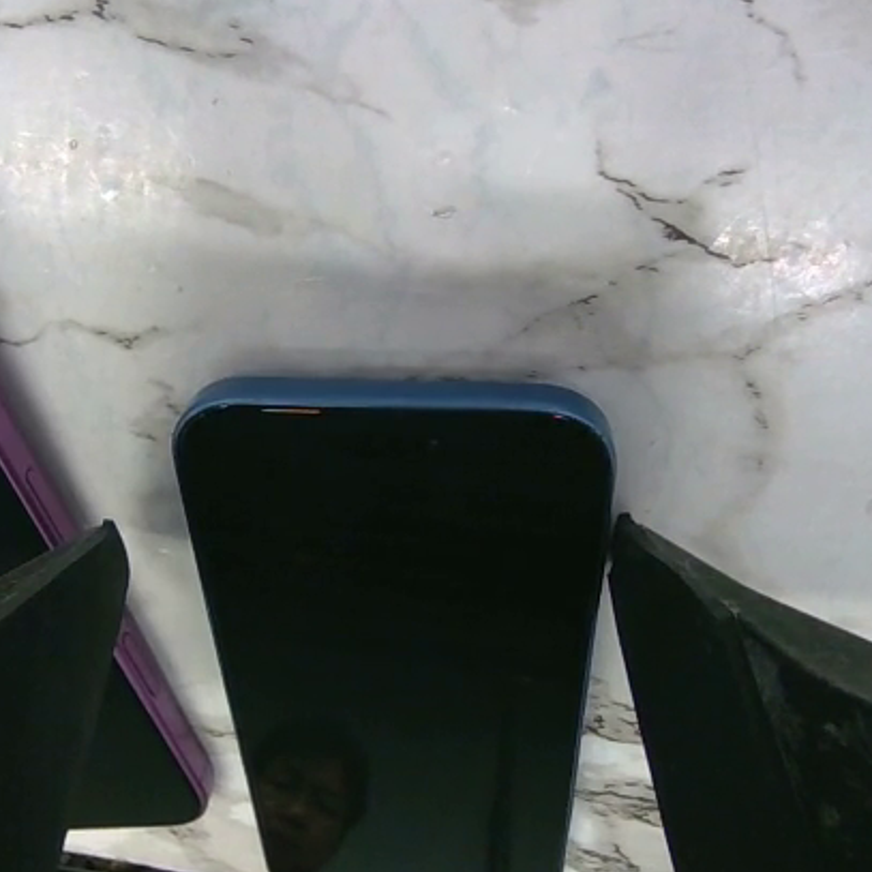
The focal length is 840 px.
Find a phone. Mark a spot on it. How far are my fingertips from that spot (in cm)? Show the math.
Where the fingertips would meet: at (365, 549), depth ≈ 14.9 cm
Phone: at (401, 538), depth ≈ 14.3 cm
Ahead = object depth - fingertip depth = 14.3 - 14.9 = -0.6 cm
Right of the fingertips ≈ 0.6 cm
Down from the fingertips ≈ -0.2 cm
Total distance = √(ahead² + right² + down²) = √((-0.6)² + 0.6² + (-0.2)²) = 0.9 cm
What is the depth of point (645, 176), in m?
0.117
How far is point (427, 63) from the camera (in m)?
0.112
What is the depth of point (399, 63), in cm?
11.2
